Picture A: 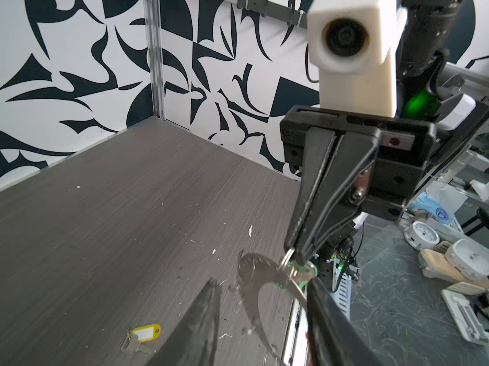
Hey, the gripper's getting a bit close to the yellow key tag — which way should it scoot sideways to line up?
left
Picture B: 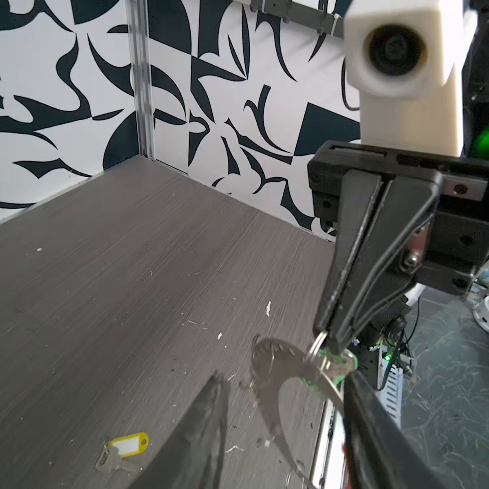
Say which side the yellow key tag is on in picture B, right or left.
left
